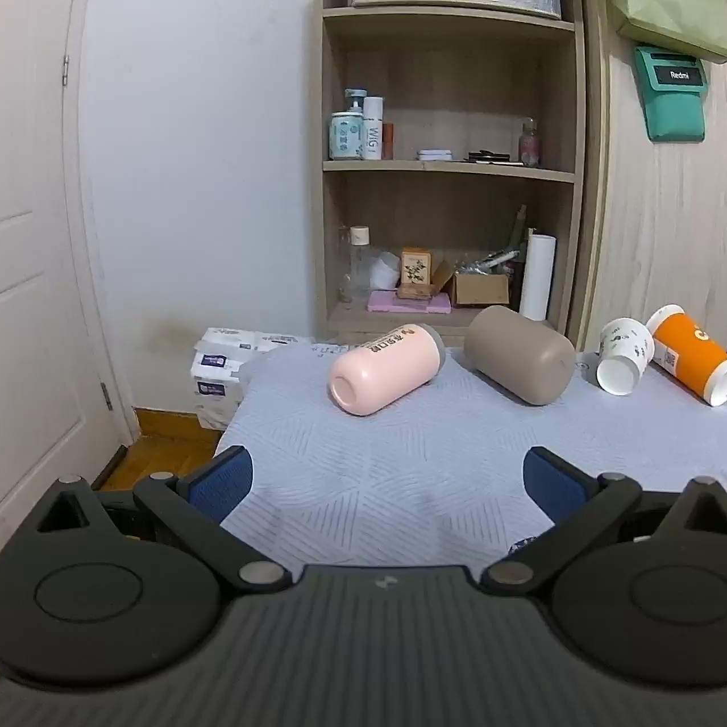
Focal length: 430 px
Which way, right or left, is the correct direction to pan the camera to centre the orange paper cup at <690, 356>? Answer in JSON.
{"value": "right"}
If a tape measure were stretched from the orange paper cup at <690, 356> to the pink cup at <383, 370>, which way would it unroll in the image, right or left? Answer in JSON.
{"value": "left"}
From the camera's view, a person staring at the taupe cup at <520, 356> hears 'look at the pink cup at <383, 370>'. Which way do they turn, right or left? Answer in JSON.
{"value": "left"}
Is less or more of the taupe cup at <520, 356> found on the photo's left half than on its right half? Answer in JSON.
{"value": "less"}
